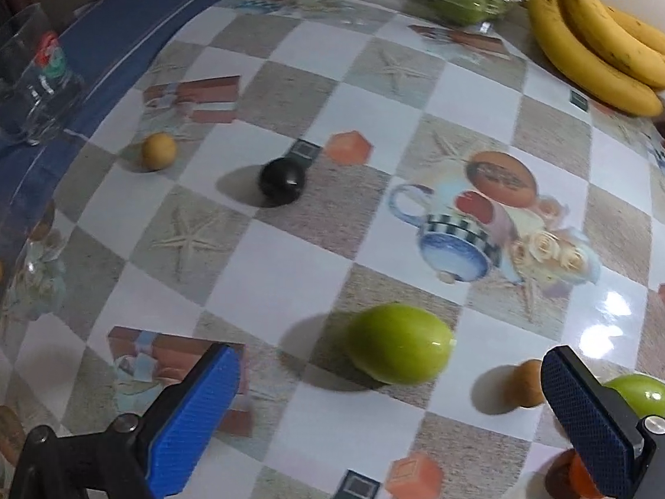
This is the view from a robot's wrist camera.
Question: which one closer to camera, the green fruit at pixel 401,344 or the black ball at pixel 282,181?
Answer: green fruit

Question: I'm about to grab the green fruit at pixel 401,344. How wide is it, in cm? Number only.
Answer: 5.1

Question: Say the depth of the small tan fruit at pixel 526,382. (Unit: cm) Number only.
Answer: 16.5

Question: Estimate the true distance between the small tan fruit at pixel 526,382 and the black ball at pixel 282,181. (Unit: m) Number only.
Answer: 0.169

